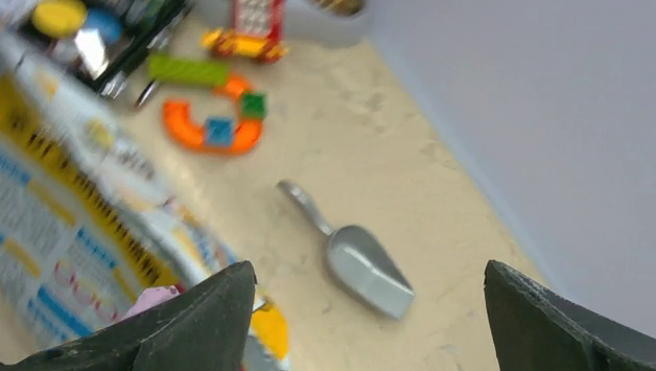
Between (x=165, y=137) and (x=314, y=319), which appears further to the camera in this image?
(x=165, y=137)

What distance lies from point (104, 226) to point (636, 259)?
2.319 feet

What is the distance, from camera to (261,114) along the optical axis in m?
0.627

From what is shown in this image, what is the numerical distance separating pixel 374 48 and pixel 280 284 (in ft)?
1.591

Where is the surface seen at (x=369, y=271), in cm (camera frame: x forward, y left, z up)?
(59.6, -5.6, -11.4)

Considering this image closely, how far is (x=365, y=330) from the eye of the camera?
1.890 ft

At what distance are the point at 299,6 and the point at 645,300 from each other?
2.327ft

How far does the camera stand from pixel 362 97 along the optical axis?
0.769 m

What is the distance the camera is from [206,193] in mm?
580

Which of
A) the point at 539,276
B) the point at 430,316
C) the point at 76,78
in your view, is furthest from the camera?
the point at 539,276

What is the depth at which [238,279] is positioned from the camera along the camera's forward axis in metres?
0.130

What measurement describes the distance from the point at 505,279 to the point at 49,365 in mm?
105

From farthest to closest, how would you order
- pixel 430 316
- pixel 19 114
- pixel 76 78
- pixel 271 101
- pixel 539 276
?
pixel 539 276 → pixel 271 101 → pixel 430 316 → pixel 76 78 → pixel 19 114

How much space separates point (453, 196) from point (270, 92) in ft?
1.116

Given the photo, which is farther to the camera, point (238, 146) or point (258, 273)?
point (238, 146)

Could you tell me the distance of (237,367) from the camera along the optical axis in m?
0.130

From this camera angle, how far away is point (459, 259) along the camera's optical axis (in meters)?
0.693

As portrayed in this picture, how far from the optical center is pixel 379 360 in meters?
0.565

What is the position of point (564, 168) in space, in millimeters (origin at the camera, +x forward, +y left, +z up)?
(678, -370, 27)

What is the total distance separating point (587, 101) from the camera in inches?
24.42

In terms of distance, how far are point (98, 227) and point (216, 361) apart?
22.0 centimetres

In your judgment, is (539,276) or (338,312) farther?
(539,276)

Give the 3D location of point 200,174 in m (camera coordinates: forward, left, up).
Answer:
(0.590, 0.159, 0.013)
